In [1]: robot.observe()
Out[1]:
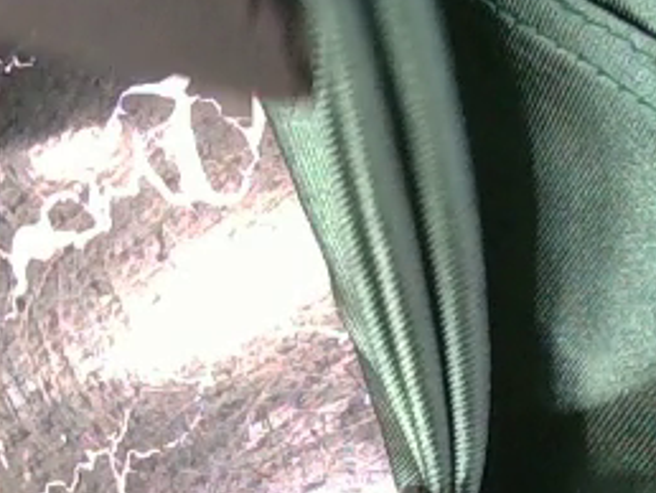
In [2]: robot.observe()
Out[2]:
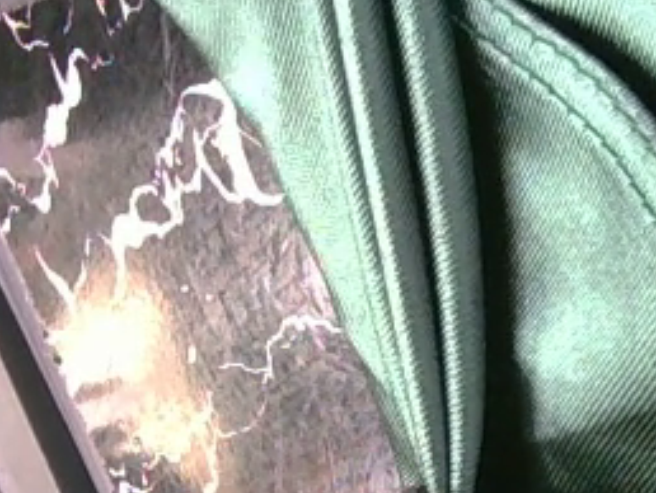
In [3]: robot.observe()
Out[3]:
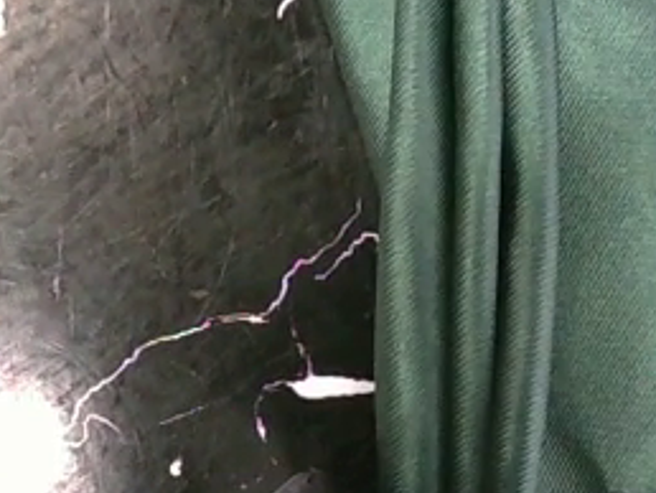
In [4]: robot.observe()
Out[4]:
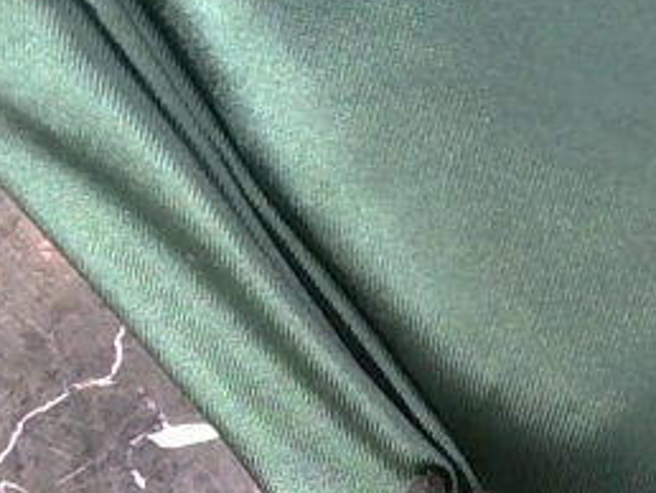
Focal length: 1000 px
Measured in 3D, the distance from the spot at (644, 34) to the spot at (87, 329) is 9.5 centimetres.
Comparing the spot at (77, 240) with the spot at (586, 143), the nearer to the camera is the spot at (586, 143).
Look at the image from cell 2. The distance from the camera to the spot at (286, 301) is 18.1 centimetres.
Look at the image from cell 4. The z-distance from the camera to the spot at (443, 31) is 13.6 centimetres.
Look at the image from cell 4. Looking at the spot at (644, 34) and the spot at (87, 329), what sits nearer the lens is the spot at (644, 34).
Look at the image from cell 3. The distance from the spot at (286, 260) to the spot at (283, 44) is 3.1 centimetres.
